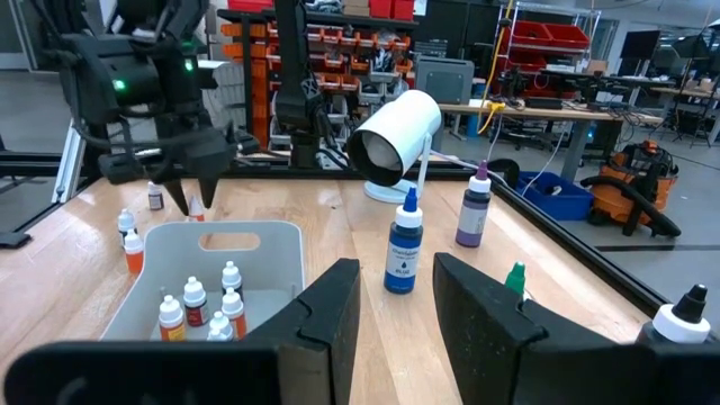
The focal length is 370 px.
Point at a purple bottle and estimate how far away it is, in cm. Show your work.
Pixel: (476, 200)
Edges: (466, 245), (484, 161)
Span in pixels = sqrt((484 - 466)^2 + (245 - 161)^2) = 86 px
True span: about 11.0 cm
Depth = focal length * true span / span in pixels = 370 * 11.0 / 86 = 47.3 cm
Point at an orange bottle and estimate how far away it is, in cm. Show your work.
Pixel: (133, 242)
Edges: (133, 230), (133, 273)
Span in pixels = 273 - 230 = 43 px
True span: about 4.6 cm
Depth = focal length * true span / span in pixels = 370 * 4.6 / 43 = 39.6 cm
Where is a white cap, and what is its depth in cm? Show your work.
Pixel: (171, 311)
Edges: (171, 296), (171, 326)
Span in pixels = 326 - 296 = 30 px
True span: about 2.4 cm
Depth = focal length * true span / span in pixels = 370 * 2.4 / 30 = 29.6 cm
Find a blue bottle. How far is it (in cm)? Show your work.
Pixel: (406, 228)
Edges: (389, 238), (420, 242)
Span in pixels = sqrt((420 - 389)^2 + (242 - 238)^2) = 31 px
True span: about 3.1 cm
Depth = focal length * true span / span in pixels = 370 * 3.1 / 31 = 37.0 cm
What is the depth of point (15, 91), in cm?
394.8
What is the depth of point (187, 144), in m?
0.39
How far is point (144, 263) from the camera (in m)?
0.31
